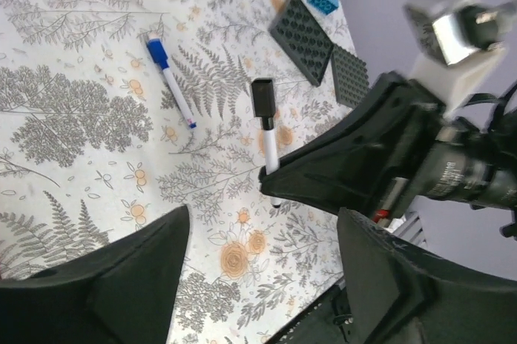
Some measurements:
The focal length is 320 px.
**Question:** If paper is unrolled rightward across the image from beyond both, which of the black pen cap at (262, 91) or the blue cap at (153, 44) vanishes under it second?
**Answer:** the black pen cap

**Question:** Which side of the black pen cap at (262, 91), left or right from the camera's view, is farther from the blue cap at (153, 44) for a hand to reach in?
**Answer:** right

